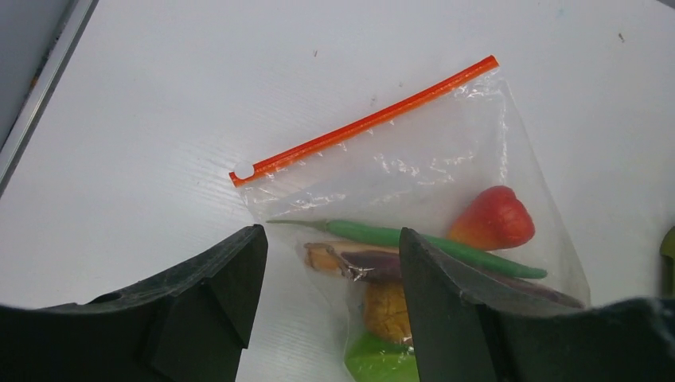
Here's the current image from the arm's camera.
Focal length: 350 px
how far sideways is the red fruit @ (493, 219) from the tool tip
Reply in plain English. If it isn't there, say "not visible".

The TCP must translate sideways to align with the red fruit @ (493, 219), by 5.4 in right.

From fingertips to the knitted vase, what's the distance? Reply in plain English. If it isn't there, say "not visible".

not visible

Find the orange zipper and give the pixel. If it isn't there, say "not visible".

(364, 123)

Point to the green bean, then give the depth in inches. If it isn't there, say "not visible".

(372, 234), 12.1 in

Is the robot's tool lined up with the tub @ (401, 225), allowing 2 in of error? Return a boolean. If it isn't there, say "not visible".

not visible

